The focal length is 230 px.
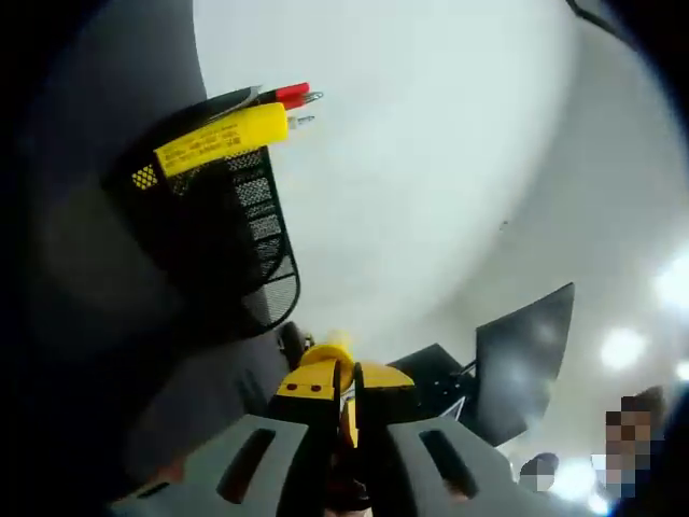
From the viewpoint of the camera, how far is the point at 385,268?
1131 mm

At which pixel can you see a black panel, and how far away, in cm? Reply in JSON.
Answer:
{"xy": [528, 360], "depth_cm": 43.1}

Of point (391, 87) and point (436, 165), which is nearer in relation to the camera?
point (391, 87)

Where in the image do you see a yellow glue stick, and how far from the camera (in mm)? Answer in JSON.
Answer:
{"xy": [221, 139], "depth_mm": 111}

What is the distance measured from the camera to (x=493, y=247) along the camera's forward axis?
5.191ft

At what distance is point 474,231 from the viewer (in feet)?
4.011

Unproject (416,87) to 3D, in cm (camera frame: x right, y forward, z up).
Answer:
(17.7, 46.0, 45.3)

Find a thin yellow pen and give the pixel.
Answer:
(337, 346)

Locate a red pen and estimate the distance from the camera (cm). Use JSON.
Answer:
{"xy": [284, 92], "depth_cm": 13.1}

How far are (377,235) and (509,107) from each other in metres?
0.790

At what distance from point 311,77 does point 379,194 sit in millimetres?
440

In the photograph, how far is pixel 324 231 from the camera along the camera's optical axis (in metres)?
0.767

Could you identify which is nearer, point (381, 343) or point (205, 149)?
point (205, 149)

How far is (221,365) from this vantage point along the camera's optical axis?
169 millimetres

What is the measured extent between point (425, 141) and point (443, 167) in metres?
0.159

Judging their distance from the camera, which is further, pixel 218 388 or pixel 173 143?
pixel 218 388

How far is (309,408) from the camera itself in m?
0.065

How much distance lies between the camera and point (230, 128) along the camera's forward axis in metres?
0.110

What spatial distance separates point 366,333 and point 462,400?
1.503 meters

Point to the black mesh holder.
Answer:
[242,232]

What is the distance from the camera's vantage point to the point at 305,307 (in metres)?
1.123

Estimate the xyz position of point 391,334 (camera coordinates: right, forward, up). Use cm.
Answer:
(43.2, 222.9, -77.5)
